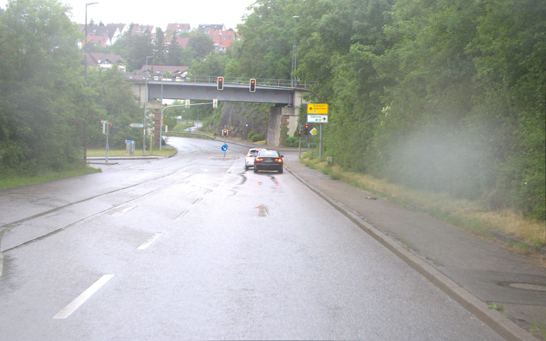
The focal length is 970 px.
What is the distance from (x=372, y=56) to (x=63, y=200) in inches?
708

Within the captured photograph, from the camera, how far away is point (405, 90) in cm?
3905

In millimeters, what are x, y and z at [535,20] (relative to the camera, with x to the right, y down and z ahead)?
(5349, -2956, 19690)

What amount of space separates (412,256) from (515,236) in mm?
4820

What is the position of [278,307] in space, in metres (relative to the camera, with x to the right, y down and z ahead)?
(0.07, 1.33, 9.26)

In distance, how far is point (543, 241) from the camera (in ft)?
50.3

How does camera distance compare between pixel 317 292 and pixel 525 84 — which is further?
pixel 525 84

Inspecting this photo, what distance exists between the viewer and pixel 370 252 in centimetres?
1439

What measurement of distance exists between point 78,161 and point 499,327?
46119mm

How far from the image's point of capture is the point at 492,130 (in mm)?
21805

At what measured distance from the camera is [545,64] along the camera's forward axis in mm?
21750

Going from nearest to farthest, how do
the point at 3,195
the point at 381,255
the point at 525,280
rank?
1. the point at 525,280
2. the point at 381,255
3. the point at 3,195

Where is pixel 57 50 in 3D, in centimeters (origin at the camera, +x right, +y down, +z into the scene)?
(-1007, -548, 4592)

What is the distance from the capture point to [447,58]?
1130 inches

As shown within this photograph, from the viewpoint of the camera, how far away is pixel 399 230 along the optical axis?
17141 millimetres

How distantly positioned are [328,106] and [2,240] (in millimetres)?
60099

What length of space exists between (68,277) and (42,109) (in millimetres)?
34337

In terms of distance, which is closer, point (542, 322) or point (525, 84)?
point (542, 322)

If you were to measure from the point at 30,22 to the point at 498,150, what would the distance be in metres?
26.5

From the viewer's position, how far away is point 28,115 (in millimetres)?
43299

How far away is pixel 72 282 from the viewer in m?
10.7

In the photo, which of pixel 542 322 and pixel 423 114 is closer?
pixel 542 322

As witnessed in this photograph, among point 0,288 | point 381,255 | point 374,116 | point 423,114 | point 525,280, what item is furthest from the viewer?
point 374,116
